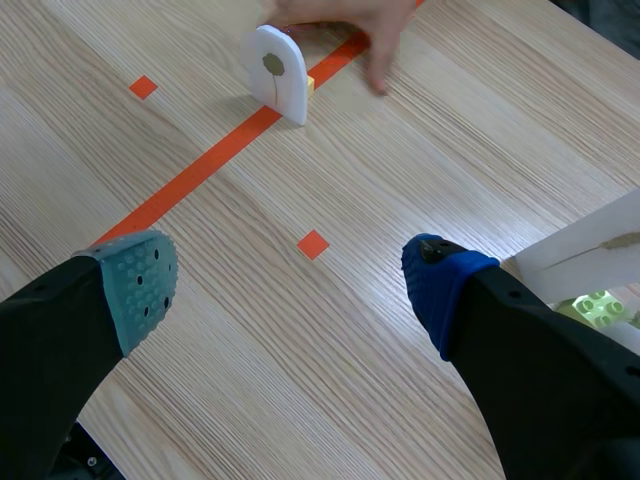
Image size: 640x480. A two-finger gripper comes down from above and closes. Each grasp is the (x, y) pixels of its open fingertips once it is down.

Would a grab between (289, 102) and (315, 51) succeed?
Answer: Yes

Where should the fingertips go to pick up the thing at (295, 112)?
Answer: [[244, 78], [311, 51]]

